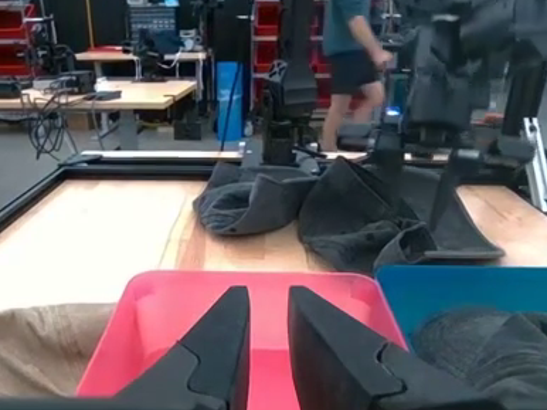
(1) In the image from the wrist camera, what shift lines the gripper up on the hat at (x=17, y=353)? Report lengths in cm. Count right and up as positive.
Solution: (-16.2, -14.0)
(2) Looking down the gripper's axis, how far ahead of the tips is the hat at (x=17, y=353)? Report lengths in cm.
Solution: 18.1
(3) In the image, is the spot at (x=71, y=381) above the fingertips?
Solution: no
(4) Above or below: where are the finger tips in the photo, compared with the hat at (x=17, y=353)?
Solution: above
